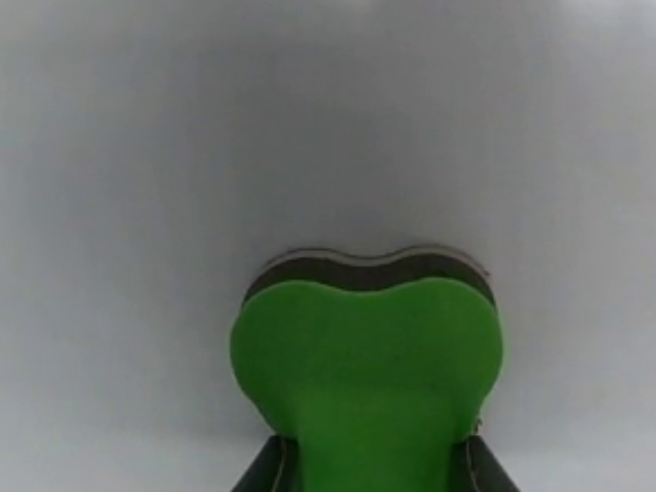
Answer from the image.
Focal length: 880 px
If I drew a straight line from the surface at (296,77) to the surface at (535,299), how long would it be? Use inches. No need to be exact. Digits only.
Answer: 2
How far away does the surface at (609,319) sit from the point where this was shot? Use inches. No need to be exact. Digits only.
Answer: 6
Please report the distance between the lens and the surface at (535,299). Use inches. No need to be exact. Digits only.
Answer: 6
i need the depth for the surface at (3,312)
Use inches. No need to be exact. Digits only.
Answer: 6
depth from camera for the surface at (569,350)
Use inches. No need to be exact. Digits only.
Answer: 6
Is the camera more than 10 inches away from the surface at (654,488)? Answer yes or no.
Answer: No
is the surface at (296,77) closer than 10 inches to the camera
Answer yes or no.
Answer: Yes
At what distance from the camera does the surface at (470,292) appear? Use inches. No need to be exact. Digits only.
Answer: 5
